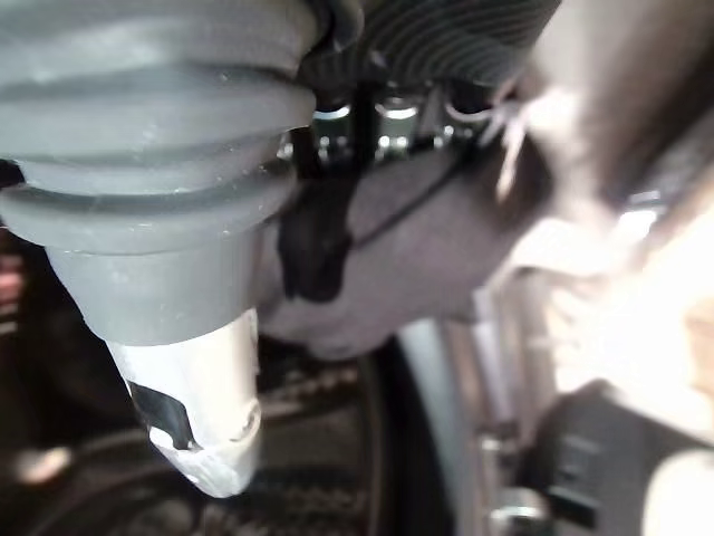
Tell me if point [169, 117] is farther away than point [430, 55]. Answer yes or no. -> no
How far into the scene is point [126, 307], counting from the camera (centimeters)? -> The depth is 6.0 cm.
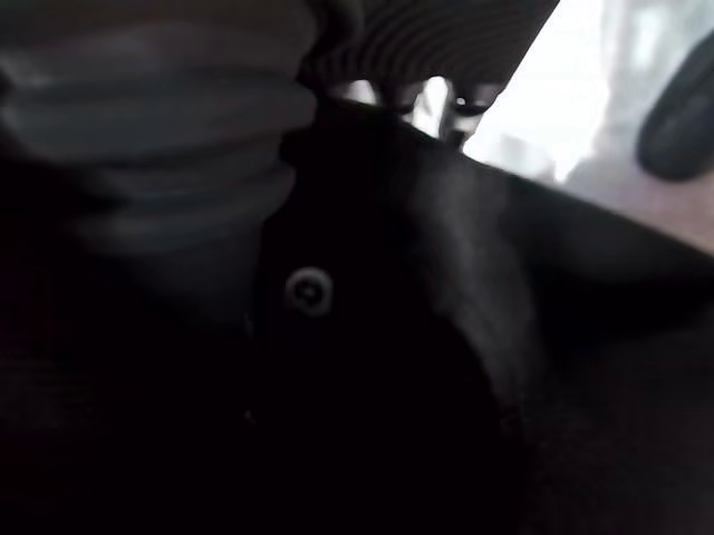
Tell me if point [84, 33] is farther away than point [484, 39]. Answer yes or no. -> no
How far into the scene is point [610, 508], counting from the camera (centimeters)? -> The depth is 7.6 cm.
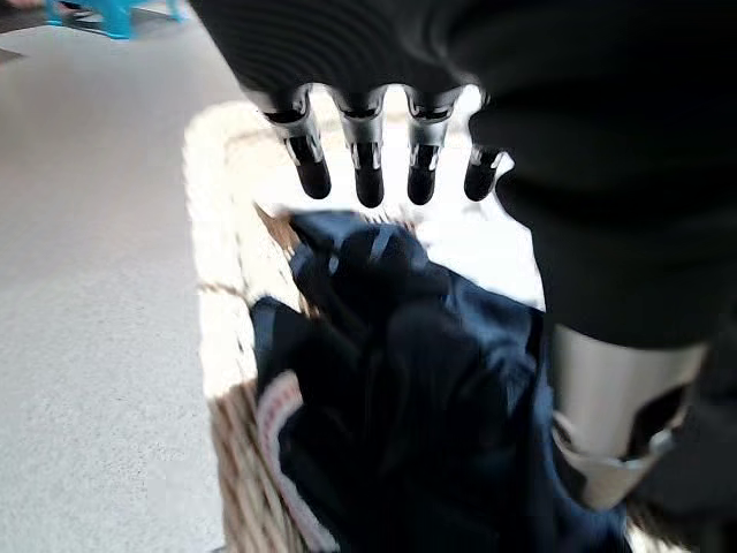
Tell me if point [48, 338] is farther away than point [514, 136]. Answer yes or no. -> yes
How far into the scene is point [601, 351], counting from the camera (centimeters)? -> The depth is 6.6 cm.
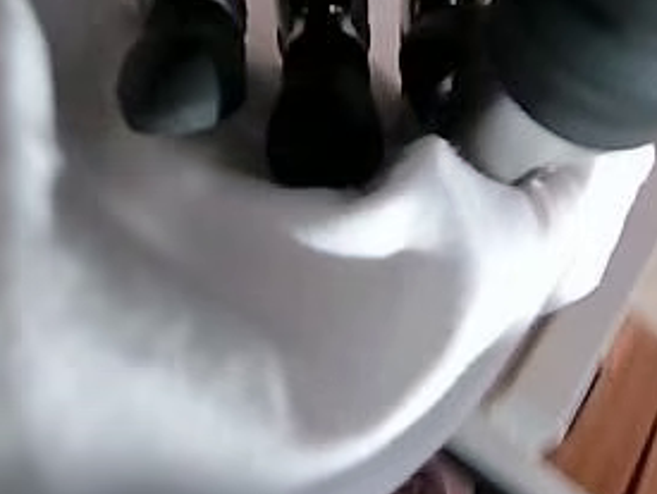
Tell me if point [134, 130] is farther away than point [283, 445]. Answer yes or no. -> yes
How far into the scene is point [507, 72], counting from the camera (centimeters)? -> The depth is 8.8 cm.
